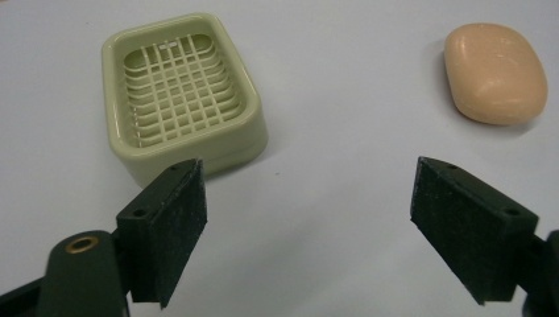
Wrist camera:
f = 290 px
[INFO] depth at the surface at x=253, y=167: 17.5 centimetres
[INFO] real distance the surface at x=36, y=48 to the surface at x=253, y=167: 23.8 centimetres
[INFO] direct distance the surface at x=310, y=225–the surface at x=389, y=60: 15.1 centimetres
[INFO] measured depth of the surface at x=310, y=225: 15.3 centimetres
